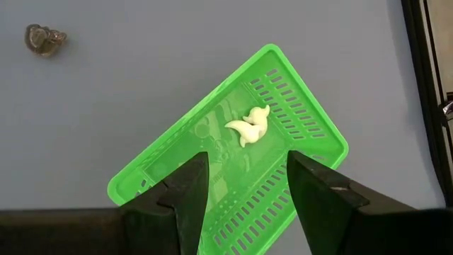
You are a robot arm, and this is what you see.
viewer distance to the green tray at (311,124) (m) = 0.20
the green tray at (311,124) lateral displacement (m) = right 0.06
